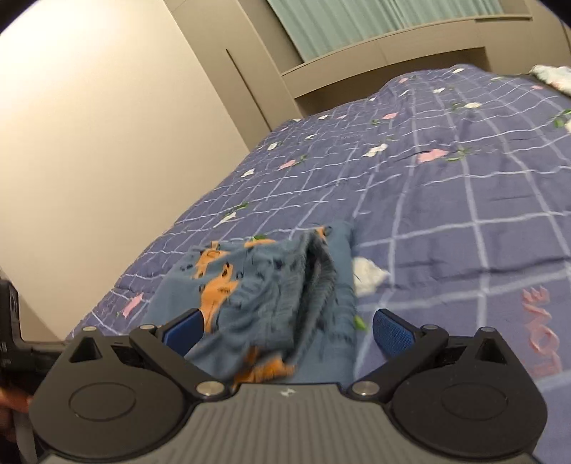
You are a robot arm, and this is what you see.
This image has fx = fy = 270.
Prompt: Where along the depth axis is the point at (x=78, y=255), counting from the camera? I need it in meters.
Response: 1.02m.

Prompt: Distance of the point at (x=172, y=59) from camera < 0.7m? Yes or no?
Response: No.

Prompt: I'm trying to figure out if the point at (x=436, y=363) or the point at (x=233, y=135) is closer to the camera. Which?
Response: The point at (x=436, y=363).

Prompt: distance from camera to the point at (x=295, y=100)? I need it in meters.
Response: 1.67m.

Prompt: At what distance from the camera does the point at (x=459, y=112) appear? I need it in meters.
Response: 0.37m.

